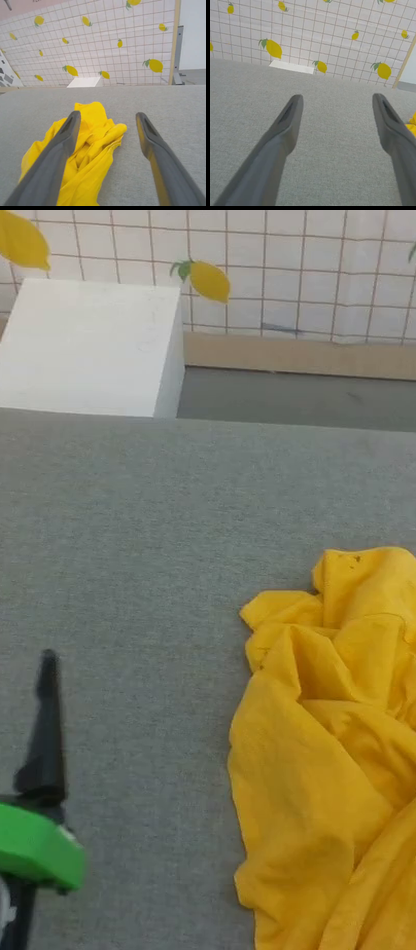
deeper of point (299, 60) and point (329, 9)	point (299, 60)
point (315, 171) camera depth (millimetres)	215
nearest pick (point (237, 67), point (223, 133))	point (223, 133)
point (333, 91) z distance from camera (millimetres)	371
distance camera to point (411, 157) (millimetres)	66
